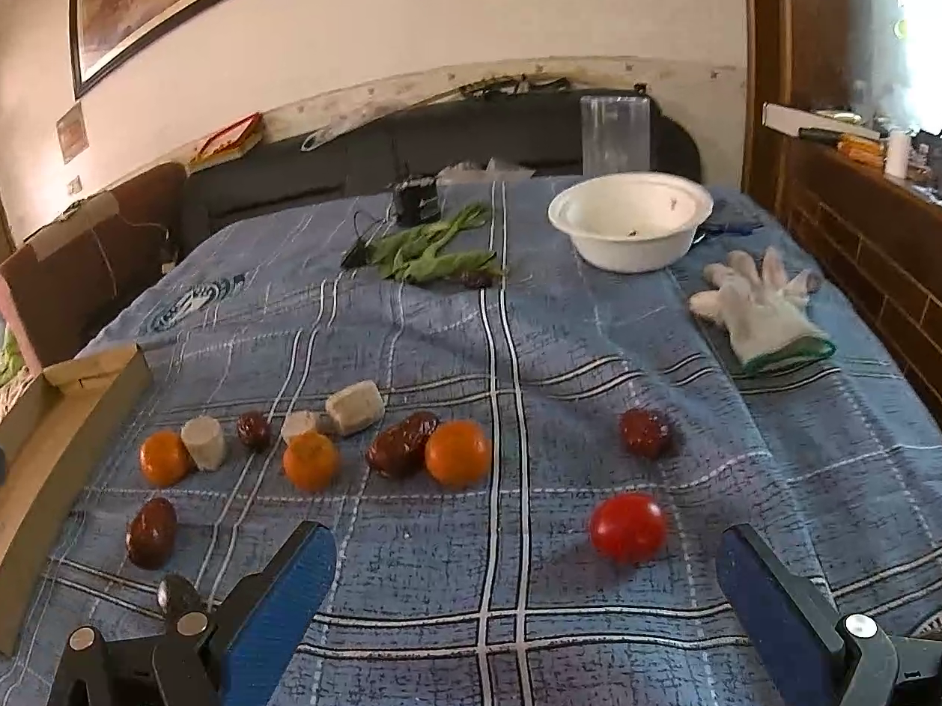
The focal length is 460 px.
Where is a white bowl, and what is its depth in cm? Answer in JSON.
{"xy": [630, 221], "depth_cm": 43.3}
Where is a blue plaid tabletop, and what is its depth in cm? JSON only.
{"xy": [503, 700], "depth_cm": 13.8}
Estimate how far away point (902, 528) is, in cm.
16.3
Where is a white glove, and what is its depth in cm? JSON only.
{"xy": [761, 311], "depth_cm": 28.9}
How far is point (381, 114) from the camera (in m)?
1.235
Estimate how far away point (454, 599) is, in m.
0.176
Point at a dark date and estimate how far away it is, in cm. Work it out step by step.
Location: (645, 432)
Opposite edges: (619, 434), (675, 434)
Size in the image = 675 - 619 = 56 px
Physical size: about 2.9 cm
Depth = focal length * physical size / size in the image = 460 * 2.9 / 56 = 23.8 cm
